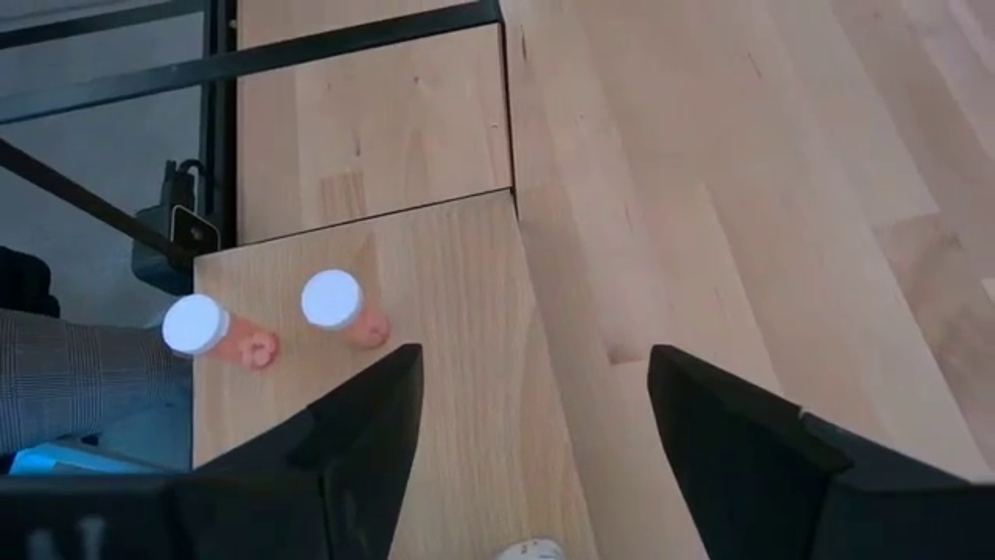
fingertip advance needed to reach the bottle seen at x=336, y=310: 10.7 cm
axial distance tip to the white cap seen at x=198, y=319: 10.7 cm
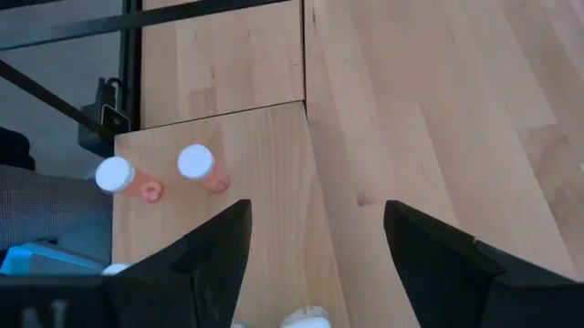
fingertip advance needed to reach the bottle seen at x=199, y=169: 10.8 cm
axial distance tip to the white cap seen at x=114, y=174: 10.8 cm
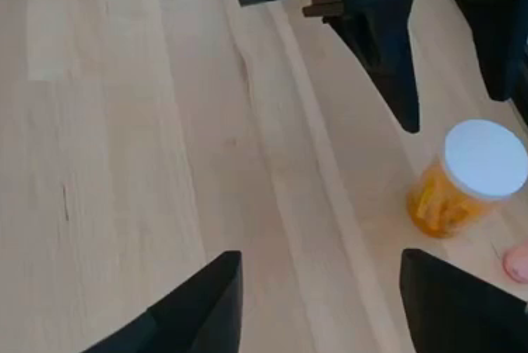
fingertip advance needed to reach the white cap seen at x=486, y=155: 12.8 cm
